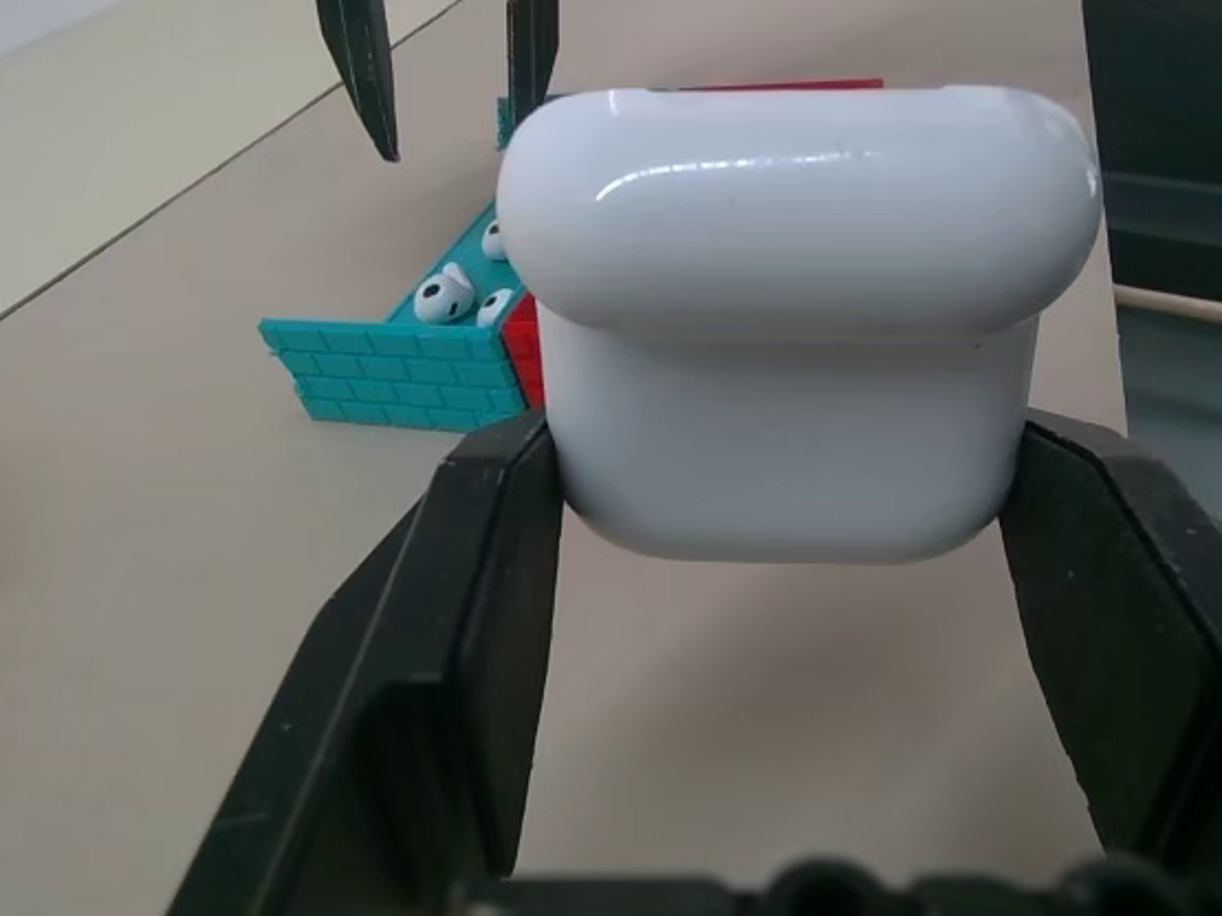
Does the white case measure less than 1 inch from side to side? -> no
